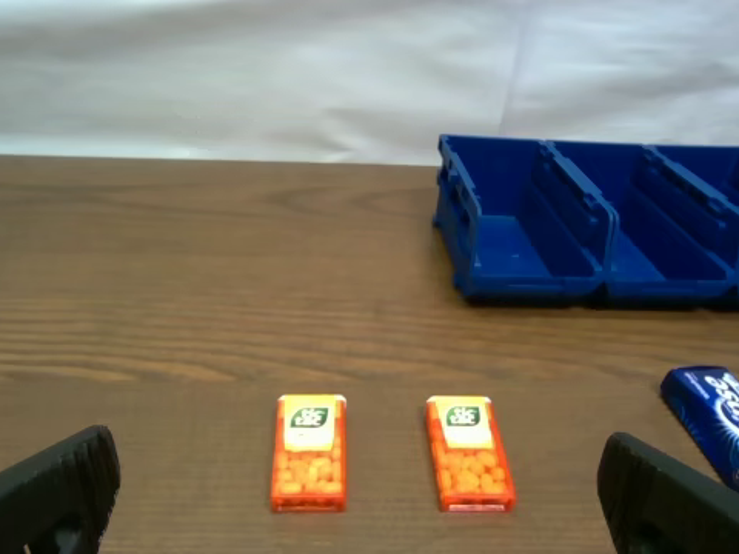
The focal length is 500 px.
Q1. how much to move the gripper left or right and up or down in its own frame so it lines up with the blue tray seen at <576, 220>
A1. The alignment correction needed for the blue tray seen at <576, 220> in the gripper's frame is 15.9 centimeters to the right and 5.9 centimeters down.

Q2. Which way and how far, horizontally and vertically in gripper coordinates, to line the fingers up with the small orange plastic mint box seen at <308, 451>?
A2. Move the gripper 2.8 centimeters to the left and 11.9 centimeters down.

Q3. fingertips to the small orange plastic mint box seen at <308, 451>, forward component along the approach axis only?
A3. 11.7 centimeters.

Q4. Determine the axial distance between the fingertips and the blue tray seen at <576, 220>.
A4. 30.8 centimeters from the fingertips.

